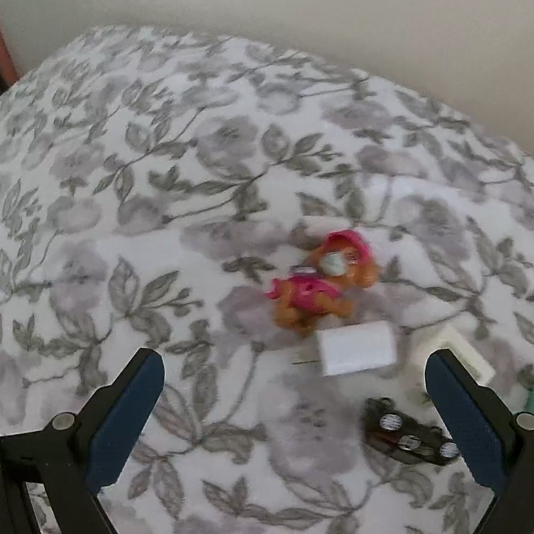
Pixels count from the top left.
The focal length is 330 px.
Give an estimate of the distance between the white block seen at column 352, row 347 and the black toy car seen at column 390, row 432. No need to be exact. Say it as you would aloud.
six centimetres
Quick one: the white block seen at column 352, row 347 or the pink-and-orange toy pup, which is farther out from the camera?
the pink-and-orange toy pup
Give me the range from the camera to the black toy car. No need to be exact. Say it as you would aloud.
seventeen centimetres
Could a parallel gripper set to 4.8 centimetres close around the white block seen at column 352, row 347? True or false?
true
